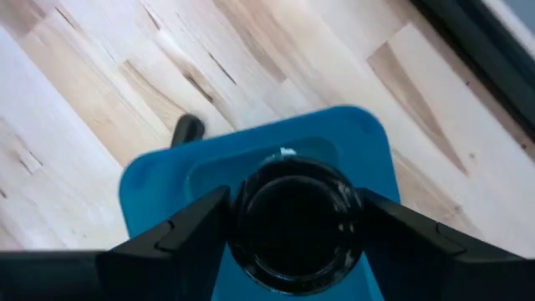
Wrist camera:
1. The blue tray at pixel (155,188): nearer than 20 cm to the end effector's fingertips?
yes
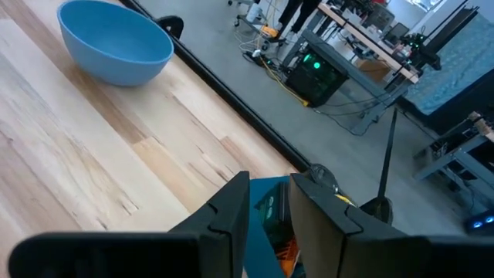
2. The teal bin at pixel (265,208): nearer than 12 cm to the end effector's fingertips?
no
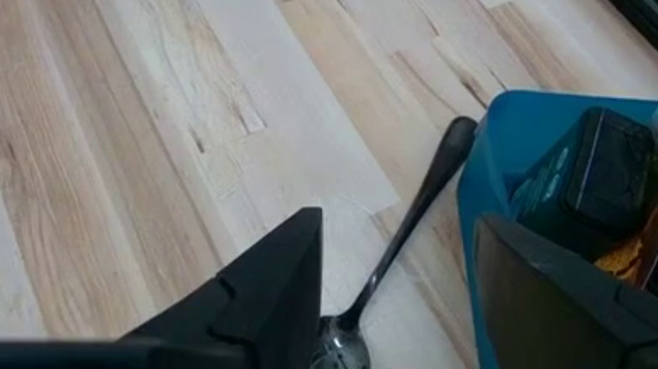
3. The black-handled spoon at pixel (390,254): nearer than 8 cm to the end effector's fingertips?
no
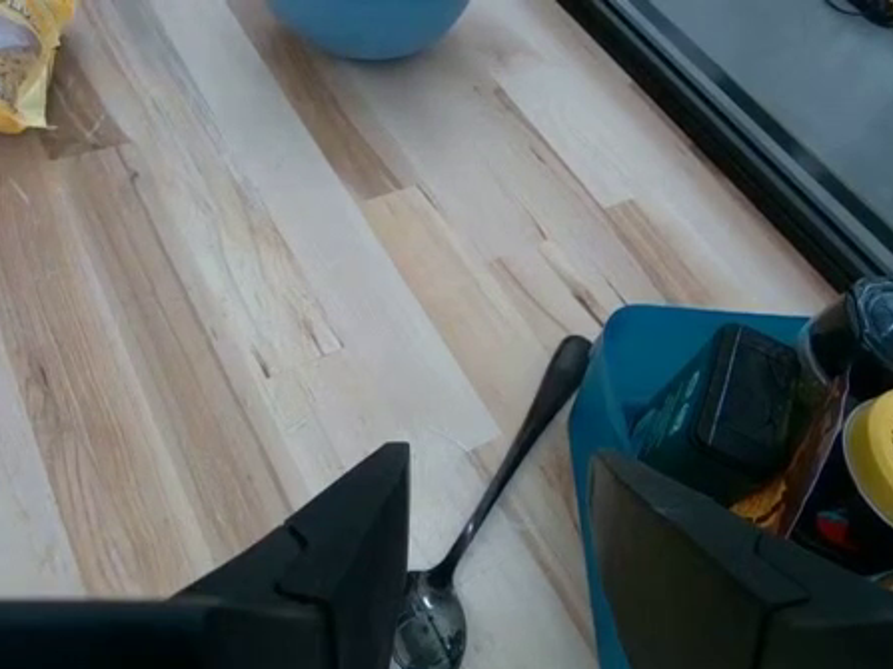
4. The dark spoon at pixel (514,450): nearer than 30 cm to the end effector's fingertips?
yes
